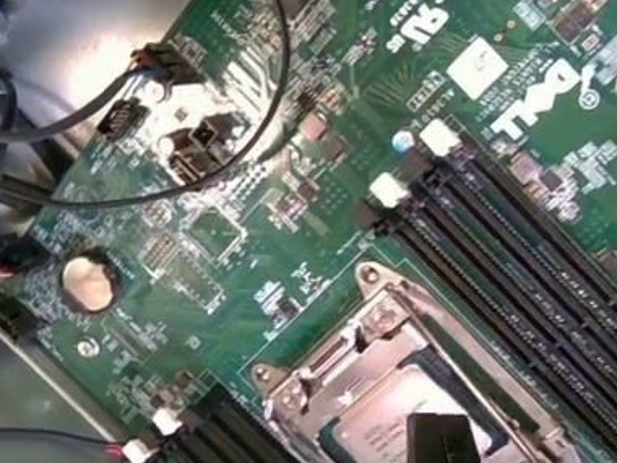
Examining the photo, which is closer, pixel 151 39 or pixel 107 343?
pixel 151 39

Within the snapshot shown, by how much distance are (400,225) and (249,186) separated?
0.169 feet

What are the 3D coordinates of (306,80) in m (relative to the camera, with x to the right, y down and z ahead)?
(0.000, -0.045, 0.192)

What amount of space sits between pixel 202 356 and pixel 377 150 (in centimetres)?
9.9

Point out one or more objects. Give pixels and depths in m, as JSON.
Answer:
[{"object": "green motherboard", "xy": [358, 104], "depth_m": 0.189}, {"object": "cpu", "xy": [364, 431], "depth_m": 0.209}, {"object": "metal-framed socket", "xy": [294, 389], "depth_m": 0.217}]

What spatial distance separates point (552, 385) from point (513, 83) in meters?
0.091

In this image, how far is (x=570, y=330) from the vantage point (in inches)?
7.19

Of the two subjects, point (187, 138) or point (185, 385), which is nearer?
point (187, 138)

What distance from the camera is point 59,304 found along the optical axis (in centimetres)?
24.8

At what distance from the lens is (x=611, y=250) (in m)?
0.174

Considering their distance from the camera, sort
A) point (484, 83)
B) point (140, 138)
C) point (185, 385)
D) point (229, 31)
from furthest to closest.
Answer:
point (185, 385) → point (140, 138) → point (229, 31) → point (484, 83)

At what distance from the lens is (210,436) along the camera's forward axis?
235 mm

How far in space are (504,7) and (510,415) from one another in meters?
0.122

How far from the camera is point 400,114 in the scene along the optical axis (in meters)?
0.185

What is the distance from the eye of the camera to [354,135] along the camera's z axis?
0.629 feet

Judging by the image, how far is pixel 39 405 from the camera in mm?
240

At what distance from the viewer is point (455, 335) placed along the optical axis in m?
0.195

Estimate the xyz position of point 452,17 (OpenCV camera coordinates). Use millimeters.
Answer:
(40, -59, 174)
